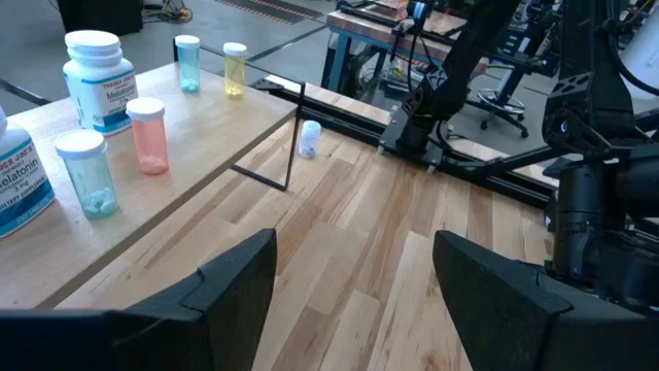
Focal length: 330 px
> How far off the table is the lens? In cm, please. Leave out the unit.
34.9
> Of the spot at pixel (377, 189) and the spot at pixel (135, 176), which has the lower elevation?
spot at pixel (377, 189)
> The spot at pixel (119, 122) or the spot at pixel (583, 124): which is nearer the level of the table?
spot at pixel (119, 122)
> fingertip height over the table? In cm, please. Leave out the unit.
26.8
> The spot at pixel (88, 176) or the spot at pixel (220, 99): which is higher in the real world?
spot at pixel (88, 176)
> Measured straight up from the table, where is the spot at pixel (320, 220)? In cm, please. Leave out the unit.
0.0
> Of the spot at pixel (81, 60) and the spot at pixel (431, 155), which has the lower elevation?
spot at pixel (431, 155)
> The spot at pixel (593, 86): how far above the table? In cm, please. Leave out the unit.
26.2
